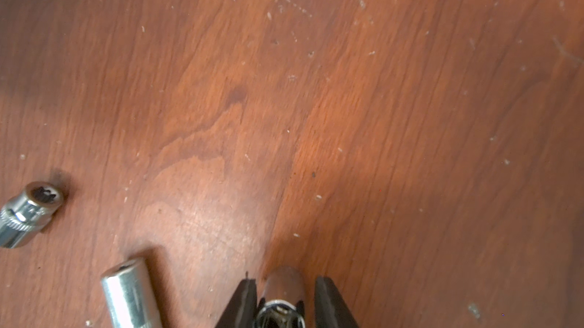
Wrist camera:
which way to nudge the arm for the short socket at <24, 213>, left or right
Left.

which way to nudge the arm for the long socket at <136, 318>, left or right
Left.

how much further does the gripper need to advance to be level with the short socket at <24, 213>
2.1 cm.

